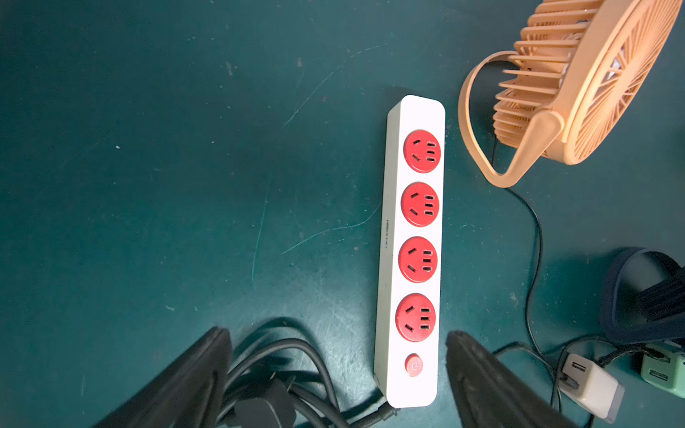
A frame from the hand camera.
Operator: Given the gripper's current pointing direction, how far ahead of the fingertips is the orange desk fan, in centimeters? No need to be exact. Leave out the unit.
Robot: 12
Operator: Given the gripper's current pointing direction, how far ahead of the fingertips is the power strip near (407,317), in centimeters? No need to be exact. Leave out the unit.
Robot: 7
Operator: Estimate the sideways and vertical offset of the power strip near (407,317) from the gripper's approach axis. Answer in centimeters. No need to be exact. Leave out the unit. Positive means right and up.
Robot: (5, -7)
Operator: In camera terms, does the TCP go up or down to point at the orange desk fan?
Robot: up
